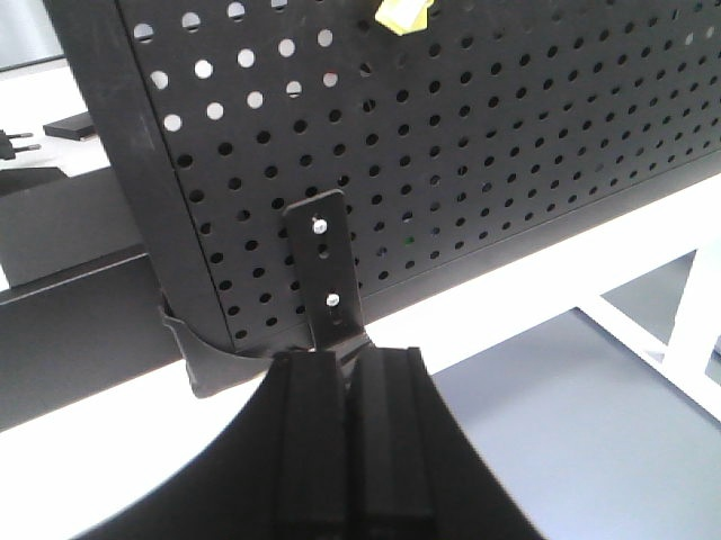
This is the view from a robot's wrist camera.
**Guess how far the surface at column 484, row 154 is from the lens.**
about 11 inches

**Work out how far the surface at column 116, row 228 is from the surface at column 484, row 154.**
about 7 inches

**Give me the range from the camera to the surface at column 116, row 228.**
about 11 inches

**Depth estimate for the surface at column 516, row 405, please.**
about 49 inches

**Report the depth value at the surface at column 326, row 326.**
about 11 inches

